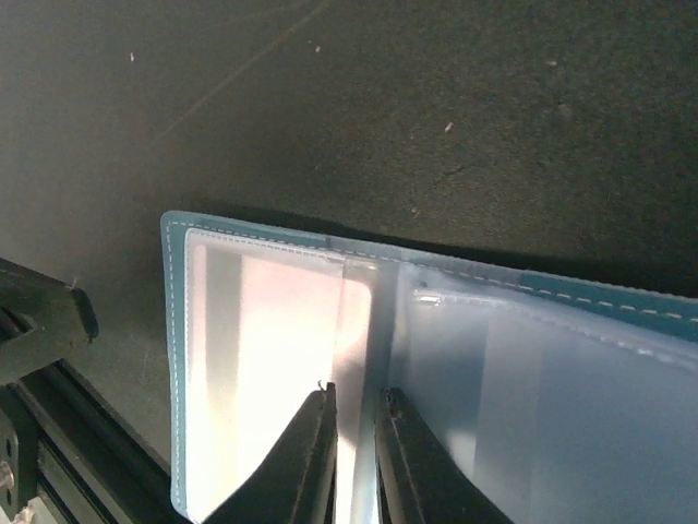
Tell me how far into the scene the point at [608, 407] sits, measured from the camera. 7.0 cm
Which is farther away in this picture, the point at [112, 223] or the point at [470, 218]? the point at [112, 223]
Can you tell how far the point at [431, 374] is from the camera? 8.4 cm
Please tell me the depth of the point at [360, 164] as seen from the camera. 9.6 cm
How far does the point at [414, 322] lie from the point of view of this shot? 8.6 cm
The point at [506, 162] is how far from the camera? 7.9 cm
How far off is the point at [470, 218] from the point at [360, 164]? 2.8 cm
